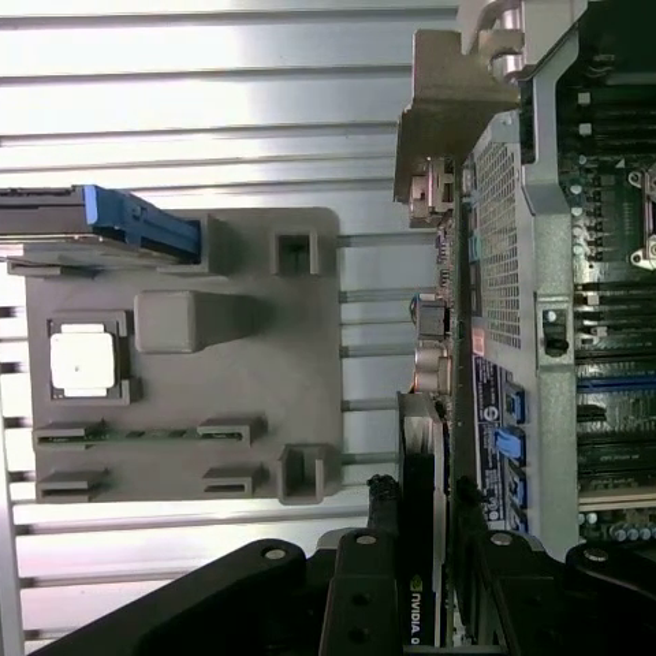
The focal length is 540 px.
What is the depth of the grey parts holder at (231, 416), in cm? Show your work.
Real size ~ 21.7 cm
Edge pixels: (30, 360), (339, 355)
Apparent size = sqrt((339 - 30)**2 + (360 - 355)**2) = 309 px
Distance from the camera = focal length * real size / apparent size = 540 * 21.7 / 309 = 37.9 cm
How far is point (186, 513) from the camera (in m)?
0.393
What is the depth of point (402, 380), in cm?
39.5
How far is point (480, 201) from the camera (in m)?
0.330
